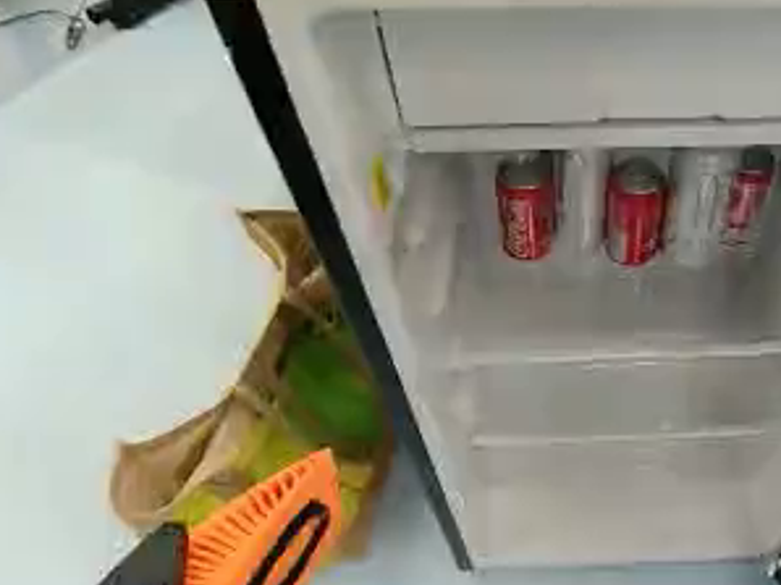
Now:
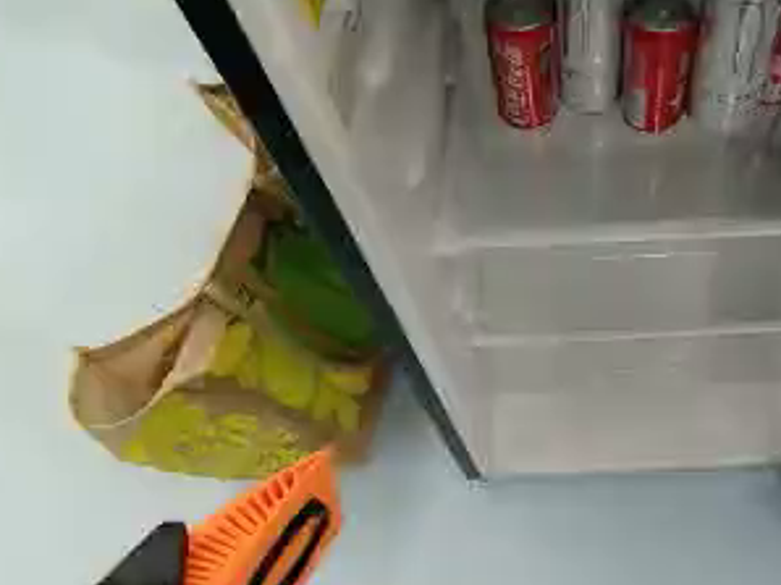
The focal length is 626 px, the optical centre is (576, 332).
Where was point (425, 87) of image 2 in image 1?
[446, 232]
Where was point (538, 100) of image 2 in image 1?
[537, 240]
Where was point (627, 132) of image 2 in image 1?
[611, 266]
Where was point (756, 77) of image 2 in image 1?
[715, 226]
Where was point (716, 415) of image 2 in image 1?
[692, 511]
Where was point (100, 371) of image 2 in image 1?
[136, 464]
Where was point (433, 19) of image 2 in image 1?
[453, 176]
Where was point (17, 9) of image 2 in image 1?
[58, 126]
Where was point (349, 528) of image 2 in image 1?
out of view
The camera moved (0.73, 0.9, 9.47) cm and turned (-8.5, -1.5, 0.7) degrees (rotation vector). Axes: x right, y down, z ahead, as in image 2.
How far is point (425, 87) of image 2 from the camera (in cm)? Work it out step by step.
Match in image 1: (446, 232)
Lens distortion: small
Corrected for the turn = (446, 232) rotated by (8.5, 1.5, -0.7) degrees = (457, 136)
Shift in y = 136 - 87 = 49 px
Pixels from centre = 136 - 332 = -196 px
Depth = (focal length * move down - pixels from centre * move ahead) / shift = (626 * 0.9 - (-196) * 9.47) / 49 = (563.4 - (-1856.12)) / 49 = 2419.52 / 49 = 49.4 cm
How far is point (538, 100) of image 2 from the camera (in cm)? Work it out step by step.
Match in image 1: (537, 240)
Lens distortion: small
Corrected for the turn = (537, 240) rotated by (8.5, 1.5, -0.7) degrees = (551, 143)
Shift in y = 143 - 100 = 43 px
Pixels from centre = 143 - 332 = -189 px
Depth = (focal length * move down - pixels from centre * move ahead) / shift = (626 * 0.9 - (-189) * 9.47) / 43 = (563.4 - (-1789.83)) / 43 = 2353.23 / 43 = 54.7 cm
